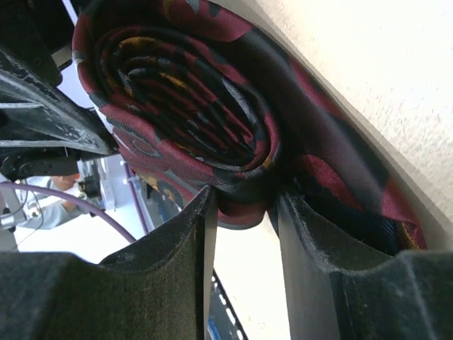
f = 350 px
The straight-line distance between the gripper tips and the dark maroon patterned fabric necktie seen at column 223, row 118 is 1.3 inches.
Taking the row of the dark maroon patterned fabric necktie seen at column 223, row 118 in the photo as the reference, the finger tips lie below it.
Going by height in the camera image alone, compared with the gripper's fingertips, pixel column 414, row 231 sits lower.
